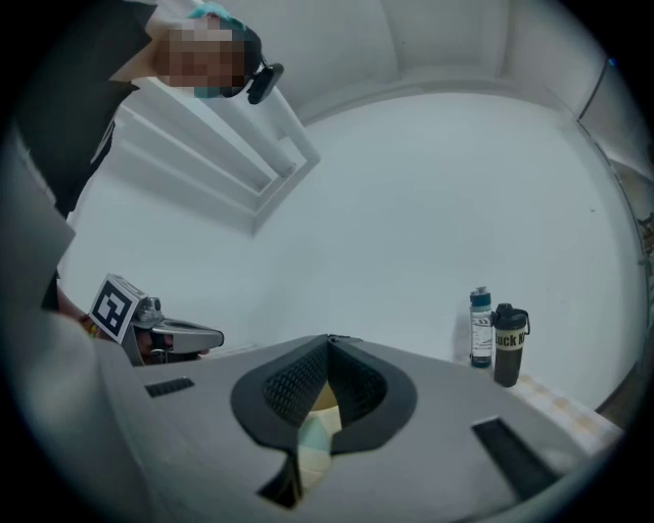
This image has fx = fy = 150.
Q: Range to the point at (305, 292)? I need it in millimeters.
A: 723 millimetres.
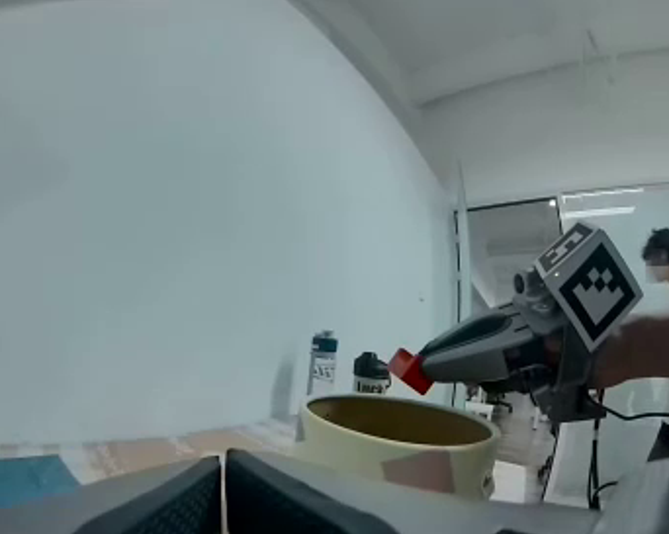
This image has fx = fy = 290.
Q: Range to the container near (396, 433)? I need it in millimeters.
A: 322 millimetres.
